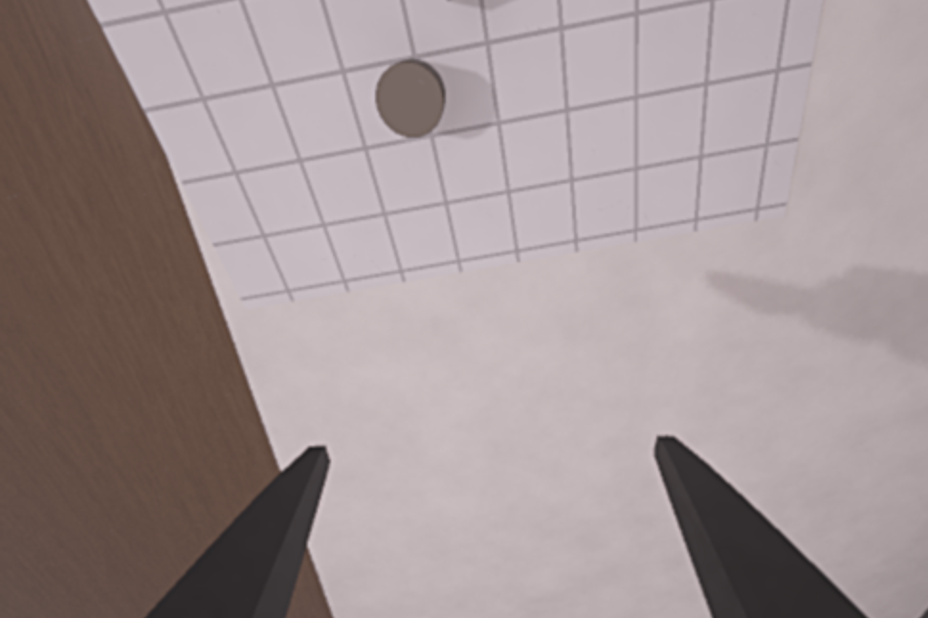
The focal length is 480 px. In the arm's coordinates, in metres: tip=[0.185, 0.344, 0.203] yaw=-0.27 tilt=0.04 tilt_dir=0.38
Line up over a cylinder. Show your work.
Cylinder: at (410, 98)
Where the gripper would land: (474, 204)
Offset right in the picture ≈ -0.032 m
Offset up in the picture ≈ 0.068 m
Picture right, in the arm's axes = (cos(yaw), sin(yaw)) = (cos(-0.27), sin(-0.27)) = (0.964, -0.267)
Picture up, in the arm's axes = (-sin(yaw), cos(yaw)) = (0.267, 0.964)
Move = offset right × picture right + offset up × picture up = -0.032 × (0.964, -0.267) + 0.068 × (0.267, 0.964) = (-0.013, 0.074) m
New position = tip + move = (0.185, 0.344) + (-0.013, 0.074) = (0.172, 0.418) m
Distance to move = √((-0.013)² + 0.074²) = 0.075 m
Lined up before moving (within 0.02 m)? 0.075 ≥ 0.02, so no
